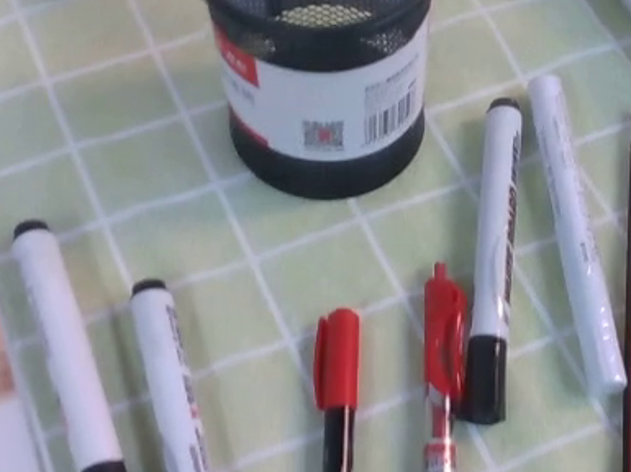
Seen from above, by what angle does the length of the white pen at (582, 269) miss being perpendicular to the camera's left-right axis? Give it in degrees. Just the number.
1

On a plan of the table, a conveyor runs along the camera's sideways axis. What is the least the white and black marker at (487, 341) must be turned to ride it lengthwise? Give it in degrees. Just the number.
82

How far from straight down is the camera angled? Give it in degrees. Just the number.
32

